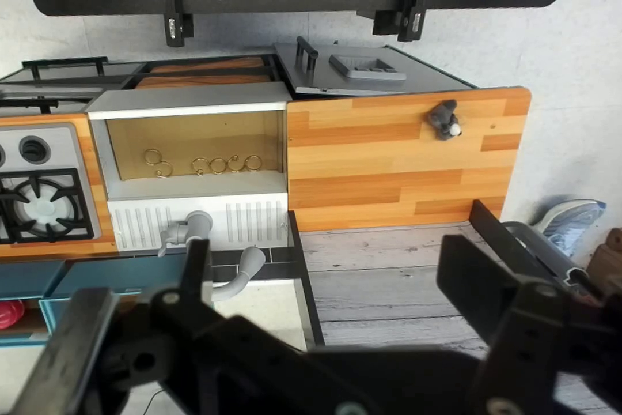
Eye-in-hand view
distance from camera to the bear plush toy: 72.2cm
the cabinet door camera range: 86.1cm
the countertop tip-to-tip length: 42.7cm
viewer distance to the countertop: 77.2cm
